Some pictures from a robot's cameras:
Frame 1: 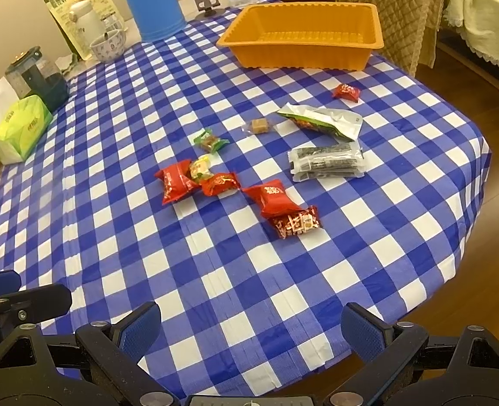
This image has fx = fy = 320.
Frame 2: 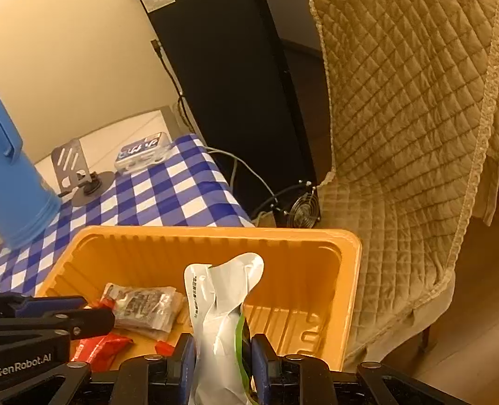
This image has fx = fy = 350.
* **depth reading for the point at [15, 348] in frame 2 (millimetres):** 110
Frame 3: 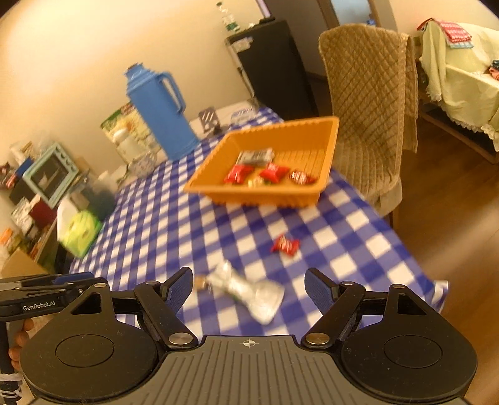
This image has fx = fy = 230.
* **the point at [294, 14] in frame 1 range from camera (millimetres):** 600
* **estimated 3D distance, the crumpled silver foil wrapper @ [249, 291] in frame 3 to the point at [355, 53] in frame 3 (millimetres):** 824
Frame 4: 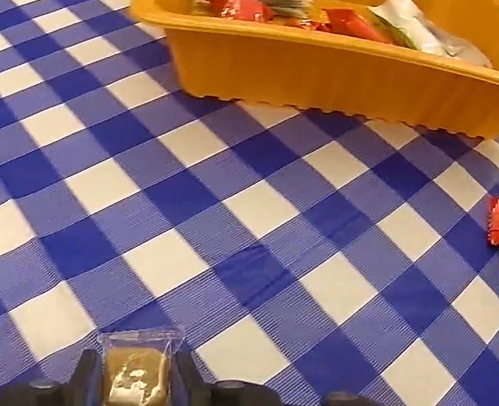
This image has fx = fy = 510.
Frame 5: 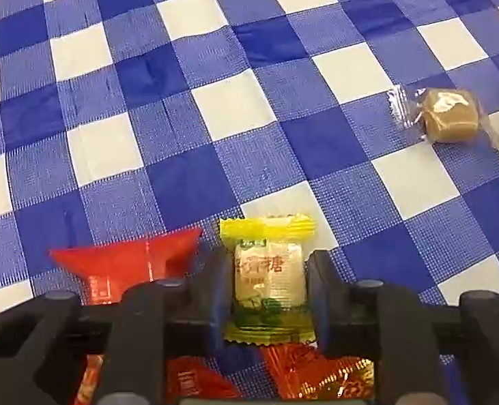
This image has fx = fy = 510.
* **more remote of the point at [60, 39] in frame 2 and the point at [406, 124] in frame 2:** point at [60, 39] in frame 2
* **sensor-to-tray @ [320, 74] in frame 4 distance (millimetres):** 273
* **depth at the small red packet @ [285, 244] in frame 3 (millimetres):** 324
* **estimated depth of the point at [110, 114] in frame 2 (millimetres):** 1123
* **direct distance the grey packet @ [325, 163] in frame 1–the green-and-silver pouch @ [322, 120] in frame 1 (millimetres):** 76
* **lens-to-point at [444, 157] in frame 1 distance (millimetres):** 359
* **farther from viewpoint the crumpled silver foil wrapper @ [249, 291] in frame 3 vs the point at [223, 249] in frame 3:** point at [223, 249] in frame 3
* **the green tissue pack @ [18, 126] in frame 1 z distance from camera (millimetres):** 542
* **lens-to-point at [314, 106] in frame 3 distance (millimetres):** 1118
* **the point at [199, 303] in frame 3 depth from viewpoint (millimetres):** 333
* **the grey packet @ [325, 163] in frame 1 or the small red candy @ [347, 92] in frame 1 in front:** grey packet
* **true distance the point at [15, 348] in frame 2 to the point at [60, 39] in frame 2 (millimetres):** 1136
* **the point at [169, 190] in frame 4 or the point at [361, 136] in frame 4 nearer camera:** point at [169, 190] in frame 4
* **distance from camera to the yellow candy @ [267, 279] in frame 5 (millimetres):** 145
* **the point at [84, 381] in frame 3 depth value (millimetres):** 33
